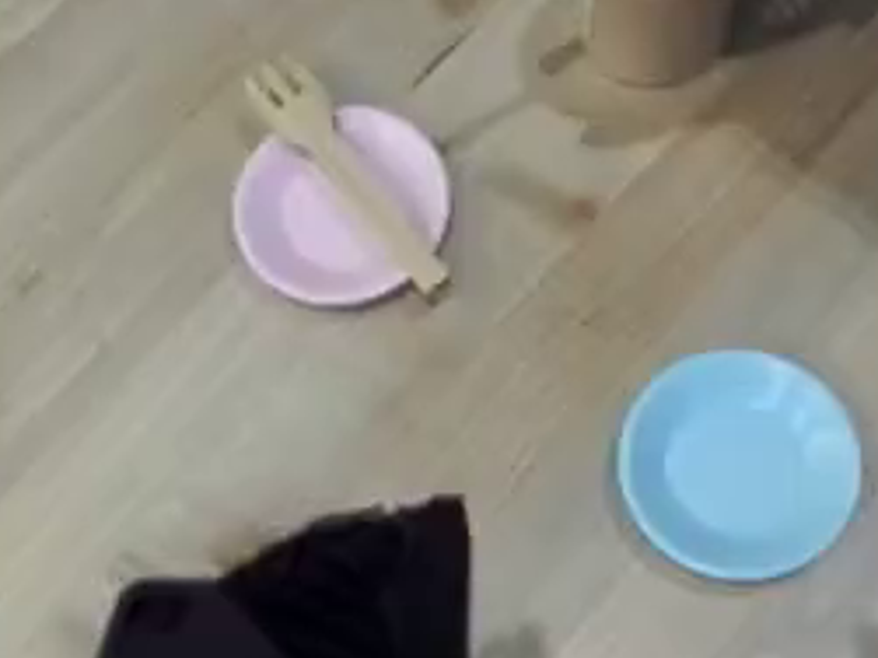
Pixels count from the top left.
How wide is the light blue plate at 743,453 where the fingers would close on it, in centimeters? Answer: About 7.9 cm.
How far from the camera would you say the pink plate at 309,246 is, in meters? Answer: About 0.467 m.
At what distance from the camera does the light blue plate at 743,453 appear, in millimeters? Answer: About 429 mm.
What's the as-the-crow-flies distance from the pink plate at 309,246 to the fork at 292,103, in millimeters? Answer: About 53 mm.
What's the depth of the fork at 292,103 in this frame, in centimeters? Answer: About 46.7 cm.
